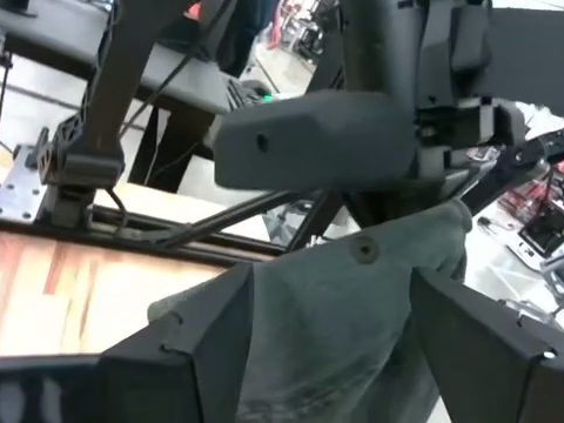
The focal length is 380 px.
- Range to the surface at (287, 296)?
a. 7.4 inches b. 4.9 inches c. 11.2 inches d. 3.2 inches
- b
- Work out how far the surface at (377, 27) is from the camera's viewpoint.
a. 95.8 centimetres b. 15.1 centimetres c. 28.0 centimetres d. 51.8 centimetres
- b
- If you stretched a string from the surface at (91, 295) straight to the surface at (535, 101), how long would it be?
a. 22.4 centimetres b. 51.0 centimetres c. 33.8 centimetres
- b
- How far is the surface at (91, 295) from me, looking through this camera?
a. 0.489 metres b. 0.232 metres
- a
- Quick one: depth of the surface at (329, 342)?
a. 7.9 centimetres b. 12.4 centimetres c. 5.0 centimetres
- b
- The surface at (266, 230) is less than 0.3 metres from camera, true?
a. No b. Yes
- a
